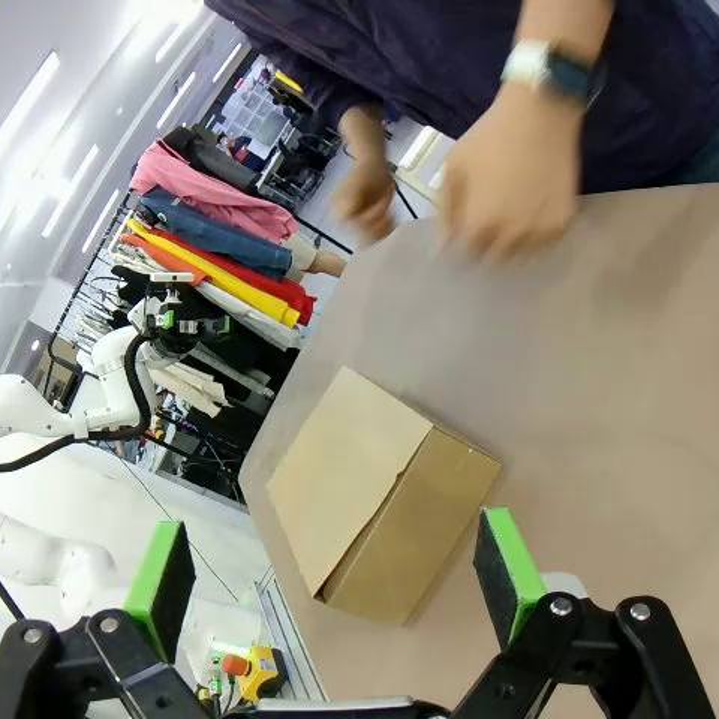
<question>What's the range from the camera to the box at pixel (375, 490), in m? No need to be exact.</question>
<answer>0.45 m</answer>
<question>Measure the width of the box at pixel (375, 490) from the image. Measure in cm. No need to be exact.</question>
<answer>18 cm</answer>
